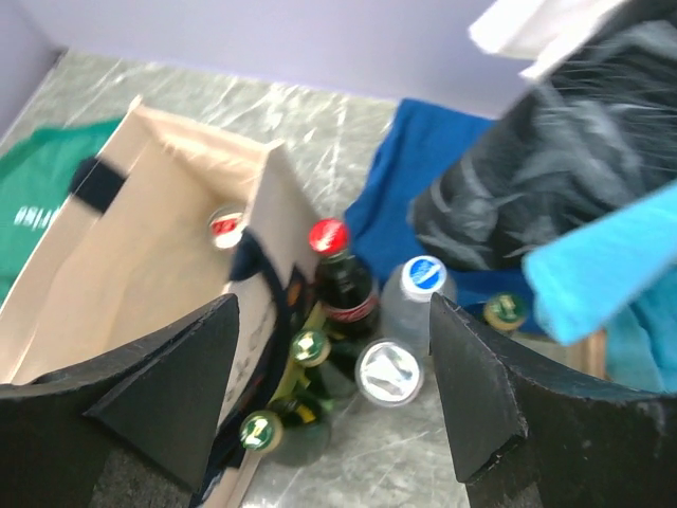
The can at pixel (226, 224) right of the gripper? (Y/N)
N

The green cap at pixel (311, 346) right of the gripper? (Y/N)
N

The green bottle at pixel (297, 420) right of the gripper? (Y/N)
N

